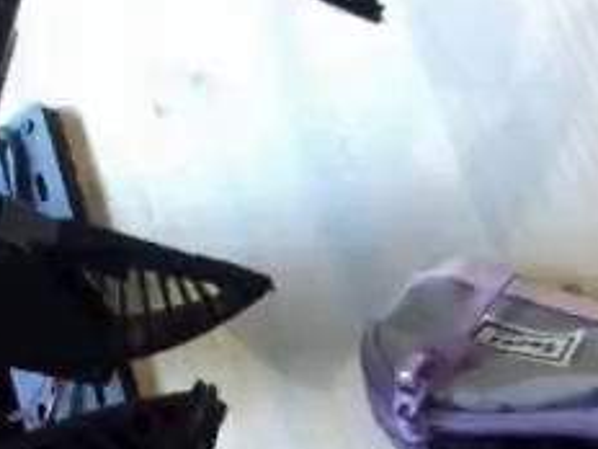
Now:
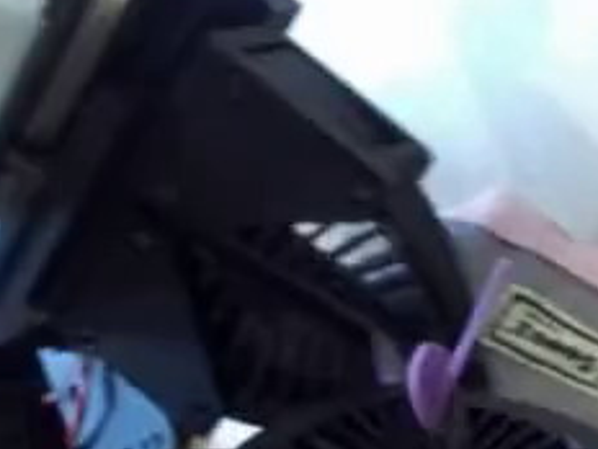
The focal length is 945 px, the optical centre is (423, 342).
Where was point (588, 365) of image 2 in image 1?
[551, 348]
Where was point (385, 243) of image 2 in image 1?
moved
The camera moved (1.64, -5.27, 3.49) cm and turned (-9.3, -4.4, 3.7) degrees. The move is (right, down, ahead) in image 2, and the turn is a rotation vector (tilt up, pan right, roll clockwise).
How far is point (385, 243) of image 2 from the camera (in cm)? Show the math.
Match in image 1: it moved, so can't triangulate
Depth by eye ≈ 21.1 cm
